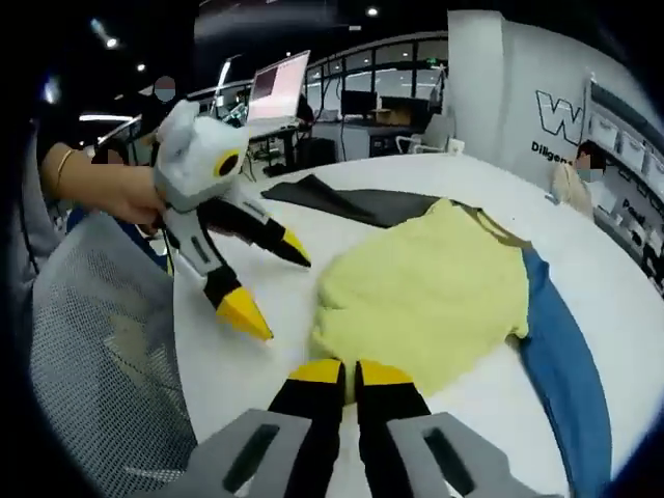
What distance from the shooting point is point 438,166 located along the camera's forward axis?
2.130ft

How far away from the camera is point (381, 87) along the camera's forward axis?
316.9cm

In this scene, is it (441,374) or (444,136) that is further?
(444,136)

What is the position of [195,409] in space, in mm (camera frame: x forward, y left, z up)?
(118, 122, -126)

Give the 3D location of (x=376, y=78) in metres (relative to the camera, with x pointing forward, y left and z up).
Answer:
(3.130, -0.659, 3.470)

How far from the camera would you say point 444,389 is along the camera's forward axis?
136mm

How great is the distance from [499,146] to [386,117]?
4.332 feet

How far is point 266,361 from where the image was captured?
0.533 ft

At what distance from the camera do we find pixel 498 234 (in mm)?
309

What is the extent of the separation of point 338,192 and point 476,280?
312 mm

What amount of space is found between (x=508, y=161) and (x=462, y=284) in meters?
2.610

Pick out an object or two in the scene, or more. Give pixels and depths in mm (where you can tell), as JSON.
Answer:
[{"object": "monitor", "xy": [278, 88], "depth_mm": 530}, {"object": "grey mesh chair", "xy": [93, 342]}, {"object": "crumpled yellow garment", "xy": [425, 291], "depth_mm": 214}]

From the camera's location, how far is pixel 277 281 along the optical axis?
0.238m

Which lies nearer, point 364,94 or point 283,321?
point 283,321

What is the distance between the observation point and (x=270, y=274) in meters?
0.247

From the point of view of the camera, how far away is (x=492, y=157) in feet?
5.995

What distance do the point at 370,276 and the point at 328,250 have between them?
0.077m

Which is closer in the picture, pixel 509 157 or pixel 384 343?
pixel 384 343
